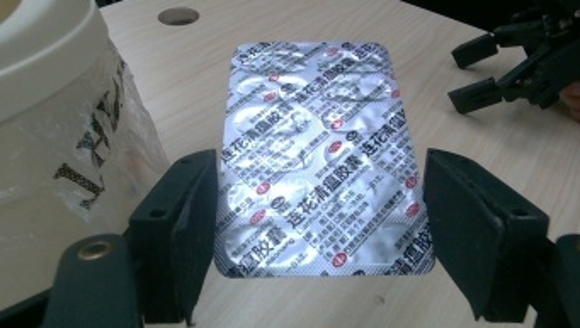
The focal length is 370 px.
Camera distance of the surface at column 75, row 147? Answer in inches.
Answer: Approximately 5.4 inches.
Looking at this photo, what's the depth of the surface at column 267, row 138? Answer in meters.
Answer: Approximately 0.111 meters.
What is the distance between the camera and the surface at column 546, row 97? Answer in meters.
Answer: Approximately 0.287 meters.
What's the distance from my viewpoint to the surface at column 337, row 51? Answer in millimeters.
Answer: Approximately 139 millimeters.
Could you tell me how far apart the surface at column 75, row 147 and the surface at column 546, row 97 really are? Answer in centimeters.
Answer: Approximately 32.1 centimeters.
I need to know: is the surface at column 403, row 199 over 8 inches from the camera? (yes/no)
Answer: No.
